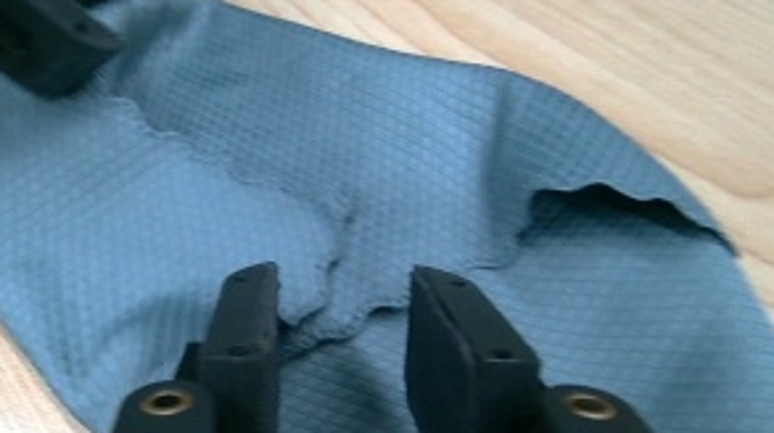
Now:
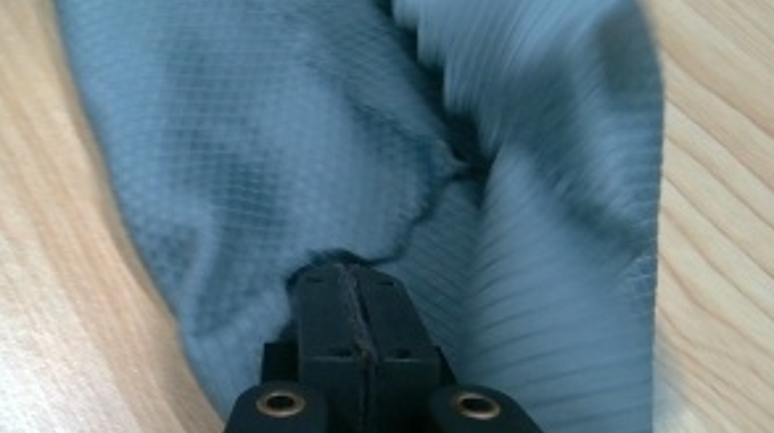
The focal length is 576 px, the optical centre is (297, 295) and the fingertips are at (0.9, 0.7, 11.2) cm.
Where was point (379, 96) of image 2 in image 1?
[263, 164]
